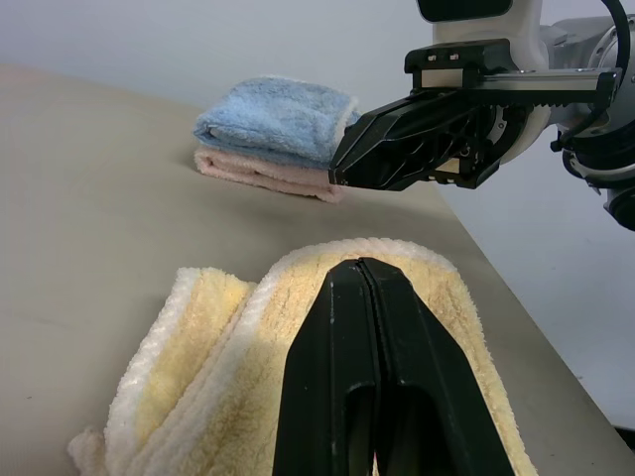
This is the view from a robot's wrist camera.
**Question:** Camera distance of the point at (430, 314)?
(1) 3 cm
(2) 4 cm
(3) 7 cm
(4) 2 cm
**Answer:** (3)

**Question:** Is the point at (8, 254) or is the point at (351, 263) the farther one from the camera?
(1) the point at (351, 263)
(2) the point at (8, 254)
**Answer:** (2)

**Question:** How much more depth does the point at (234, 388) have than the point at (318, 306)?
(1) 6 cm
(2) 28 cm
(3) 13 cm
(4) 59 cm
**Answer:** (1)

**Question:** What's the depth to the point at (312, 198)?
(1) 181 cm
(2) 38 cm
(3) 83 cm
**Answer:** (2)

